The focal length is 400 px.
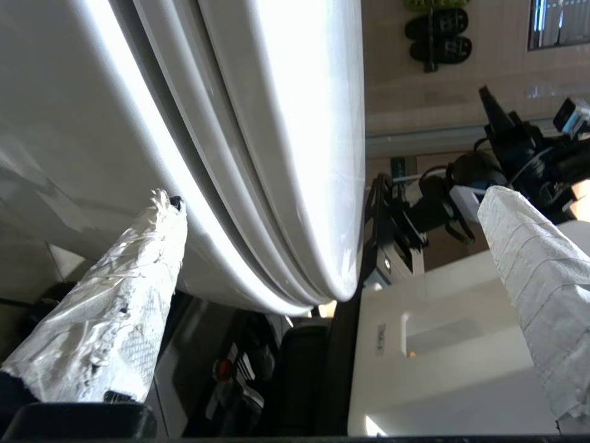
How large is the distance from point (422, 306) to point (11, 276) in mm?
512

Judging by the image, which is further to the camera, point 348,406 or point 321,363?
point 321,363

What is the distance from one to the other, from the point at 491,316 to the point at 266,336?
44.0 cm

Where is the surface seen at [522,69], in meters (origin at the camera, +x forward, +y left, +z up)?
(1.689, -0.970, 0.649)

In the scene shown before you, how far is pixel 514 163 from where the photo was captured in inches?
23.50

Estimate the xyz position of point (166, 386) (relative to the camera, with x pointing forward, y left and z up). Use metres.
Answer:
(0.391, 0.127, -0.163)

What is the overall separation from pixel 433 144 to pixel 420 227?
0.660 metres

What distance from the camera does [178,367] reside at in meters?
0.416

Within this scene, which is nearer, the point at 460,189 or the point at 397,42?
the point at 460,189

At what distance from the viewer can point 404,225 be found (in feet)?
2.269

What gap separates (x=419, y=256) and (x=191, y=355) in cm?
42.9

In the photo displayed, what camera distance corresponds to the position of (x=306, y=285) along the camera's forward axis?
0.716 ft

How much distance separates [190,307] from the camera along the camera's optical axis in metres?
0.452

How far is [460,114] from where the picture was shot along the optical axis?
125.0cm

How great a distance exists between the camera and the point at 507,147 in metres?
0.593

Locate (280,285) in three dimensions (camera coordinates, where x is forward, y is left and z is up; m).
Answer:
(0.213, 0.008, -0.034)

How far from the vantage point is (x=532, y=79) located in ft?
5.553

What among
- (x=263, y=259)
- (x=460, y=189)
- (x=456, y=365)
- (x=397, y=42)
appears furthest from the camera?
(x=397, y=42)

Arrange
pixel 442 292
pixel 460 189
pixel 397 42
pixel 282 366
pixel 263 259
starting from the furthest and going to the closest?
pixel 397 42
pixel 460 189
pixel 282 366
pixel 442 292
pixel 263 259

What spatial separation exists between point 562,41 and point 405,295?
1732 mm

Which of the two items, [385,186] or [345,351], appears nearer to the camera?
[345,351]

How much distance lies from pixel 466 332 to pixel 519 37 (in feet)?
5.631

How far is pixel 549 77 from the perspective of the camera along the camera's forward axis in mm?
1674
